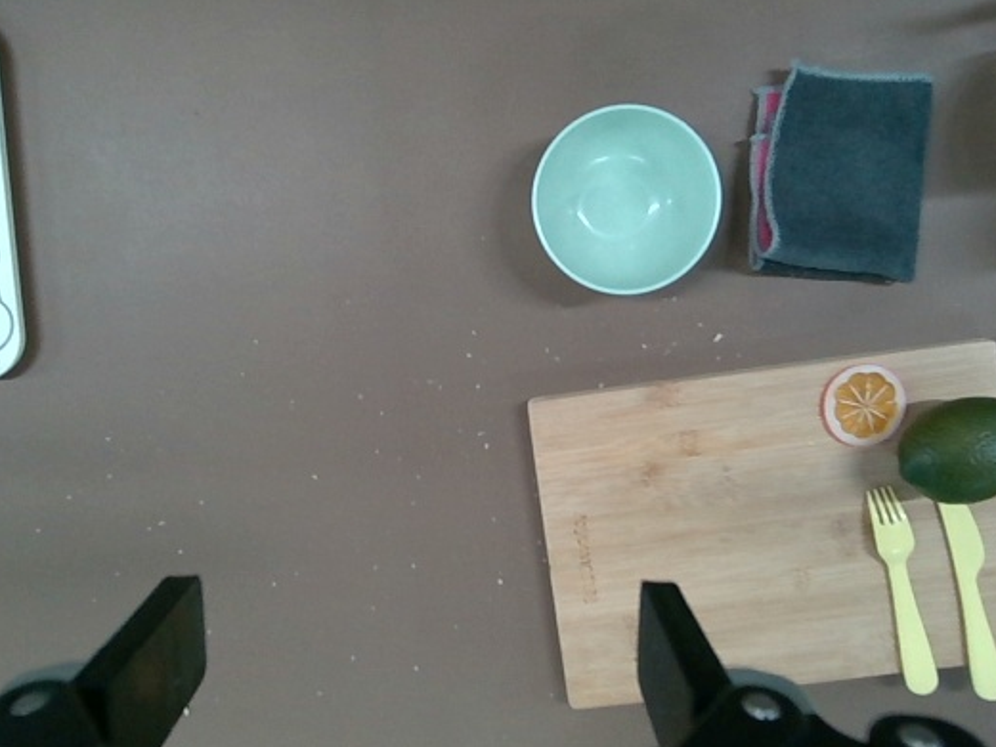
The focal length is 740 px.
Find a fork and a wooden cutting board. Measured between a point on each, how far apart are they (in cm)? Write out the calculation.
Fork: at (889, 526), depth ≈ 51.5 cm
Wooden cutting board: at (704, 484), depth ≈ 52.7 cm
Difference across the image ≈ 13.0 cm
Depth difference = 52.7 − 51.5 = 1.2 cm
Total distance = √(difference across the image² + depth difference²) = √(13.0² + 1.2²) = 13.1 cm
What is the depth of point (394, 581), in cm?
56.4
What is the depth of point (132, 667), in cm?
11.8
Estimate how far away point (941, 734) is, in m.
0.094
